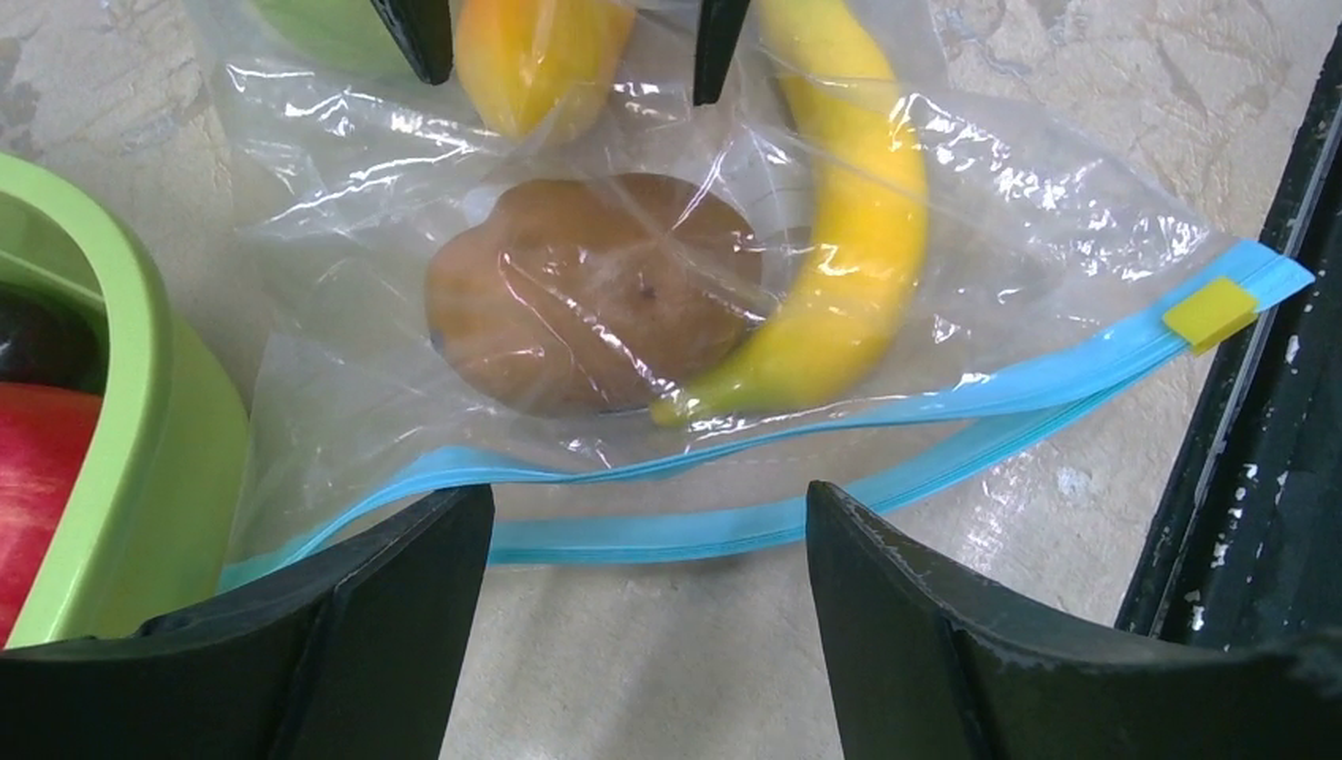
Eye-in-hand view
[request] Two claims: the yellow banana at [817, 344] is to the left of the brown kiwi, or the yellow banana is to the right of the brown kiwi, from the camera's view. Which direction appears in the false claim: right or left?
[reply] Left
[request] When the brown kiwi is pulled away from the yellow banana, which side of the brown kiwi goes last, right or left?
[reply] Right
